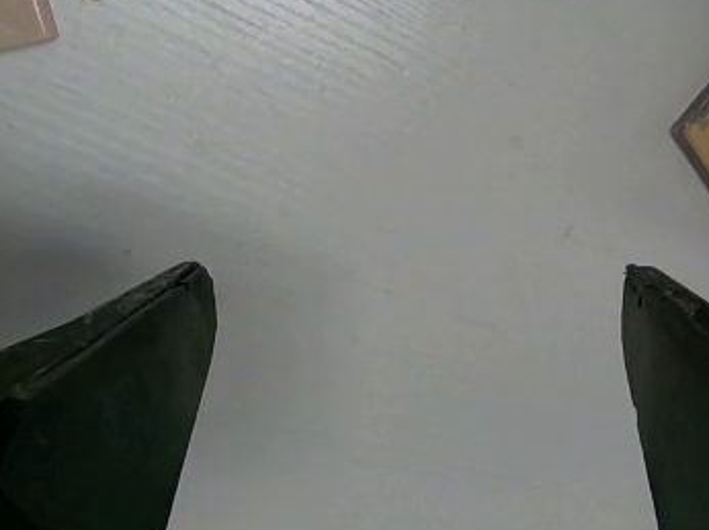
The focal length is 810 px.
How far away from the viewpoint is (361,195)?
0.288m

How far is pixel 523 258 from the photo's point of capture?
323 mm

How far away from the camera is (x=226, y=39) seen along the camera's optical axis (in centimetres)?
25.4

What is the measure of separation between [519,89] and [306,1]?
0.296ft

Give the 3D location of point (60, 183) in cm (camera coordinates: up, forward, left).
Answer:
(2.5, 25.0, 8.7)

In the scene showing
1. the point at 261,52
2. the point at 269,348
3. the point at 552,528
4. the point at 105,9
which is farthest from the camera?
the point at 552,528

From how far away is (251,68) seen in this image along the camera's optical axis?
26.0 cm

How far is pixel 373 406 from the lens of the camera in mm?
317

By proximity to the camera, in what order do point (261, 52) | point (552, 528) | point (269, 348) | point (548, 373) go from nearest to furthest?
1. point (261, 52)
2. point (269, 348)
3. point (548, 373)
4. point (552, 528)

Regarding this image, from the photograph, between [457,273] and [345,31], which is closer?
[345,31]

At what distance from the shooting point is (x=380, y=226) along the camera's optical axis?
0.966ft

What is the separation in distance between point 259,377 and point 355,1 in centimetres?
13.5

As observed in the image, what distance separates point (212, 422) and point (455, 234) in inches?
4.38

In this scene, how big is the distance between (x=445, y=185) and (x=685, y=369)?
7.86 inches

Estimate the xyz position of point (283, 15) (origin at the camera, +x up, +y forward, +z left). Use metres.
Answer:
(0.081, 0.258, 0.023)

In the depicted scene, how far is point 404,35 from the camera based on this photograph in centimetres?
27.6

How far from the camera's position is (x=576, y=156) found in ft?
1.044

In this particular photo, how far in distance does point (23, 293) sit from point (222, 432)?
84 mm

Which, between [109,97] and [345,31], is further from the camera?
[345,31]

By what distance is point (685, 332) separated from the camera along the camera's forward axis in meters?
0.105

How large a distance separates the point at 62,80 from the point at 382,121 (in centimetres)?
10.4

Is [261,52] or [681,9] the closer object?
[261,52]

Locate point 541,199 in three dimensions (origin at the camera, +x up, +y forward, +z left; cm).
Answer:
(2.6, 31.8, -7.6)
